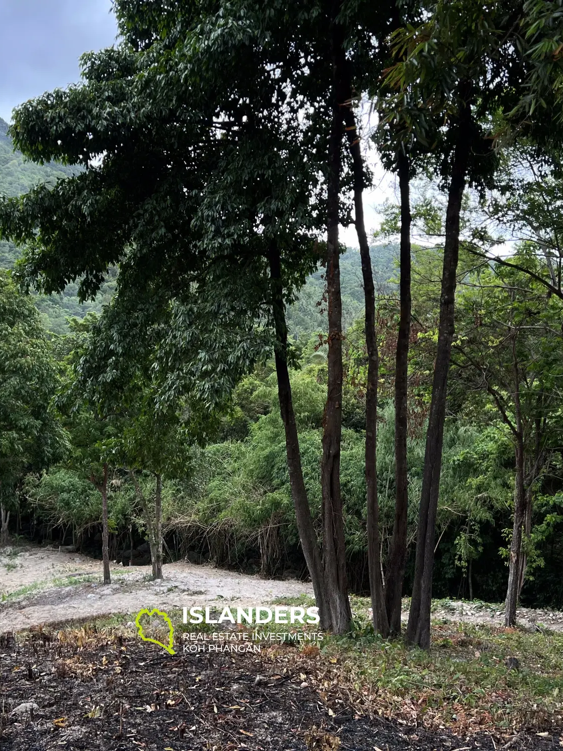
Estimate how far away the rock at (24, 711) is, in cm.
391.1
